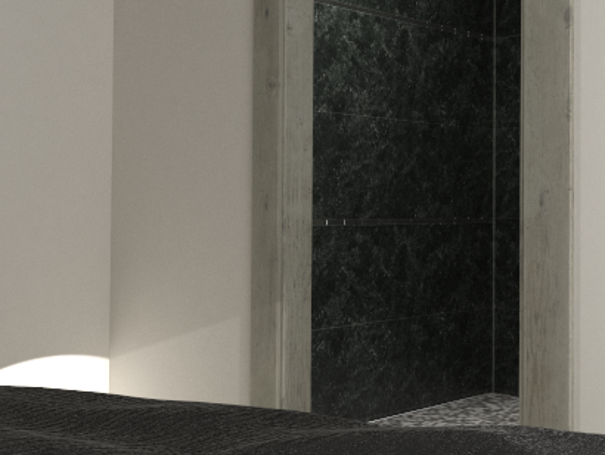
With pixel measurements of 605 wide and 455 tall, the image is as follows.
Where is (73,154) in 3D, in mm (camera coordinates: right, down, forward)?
(-888, -297, 5471)

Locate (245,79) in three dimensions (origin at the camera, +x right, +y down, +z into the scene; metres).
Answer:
(-0.20, -0.56, 4.97)

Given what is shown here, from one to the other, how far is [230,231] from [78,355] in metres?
0.92

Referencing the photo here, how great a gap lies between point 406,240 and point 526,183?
334 cm

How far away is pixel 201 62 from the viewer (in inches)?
204

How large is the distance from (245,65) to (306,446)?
3.22 m

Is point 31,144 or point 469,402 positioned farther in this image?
point 469,402

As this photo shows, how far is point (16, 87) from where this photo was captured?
5.26 meters

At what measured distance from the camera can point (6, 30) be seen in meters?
5.22

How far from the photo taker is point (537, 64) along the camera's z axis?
388 cm

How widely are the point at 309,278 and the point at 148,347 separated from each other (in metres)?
0.87

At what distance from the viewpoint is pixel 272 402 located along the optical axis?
4833mm

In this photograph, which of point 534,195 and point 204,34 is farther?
point 204,34

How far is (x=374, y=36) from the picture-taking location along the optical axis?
22.9 feet

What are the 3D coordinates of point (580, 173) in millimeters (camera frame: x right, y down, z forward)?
(816, -158, 3775)

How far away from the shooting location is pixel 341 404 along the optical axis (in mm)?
6820

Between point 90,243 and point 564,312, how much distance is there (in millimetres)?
2374

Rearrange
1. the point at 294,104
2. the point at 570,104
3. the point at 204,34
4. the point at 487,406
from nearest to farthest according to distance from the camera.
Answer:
the point at 570,104 < the point at 294,104 < the point at 204,34 < the point at 487,406

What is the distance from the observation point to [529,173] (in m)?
3.91

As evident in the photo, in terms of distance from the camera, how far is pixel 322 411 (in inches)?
264

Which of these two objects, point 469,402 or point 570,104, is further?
point 469,402

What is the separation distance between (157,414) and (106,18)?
3524 mm

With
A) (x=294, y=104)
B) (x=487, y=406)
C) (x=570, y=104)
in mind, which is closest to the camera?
(x=570, y=104)
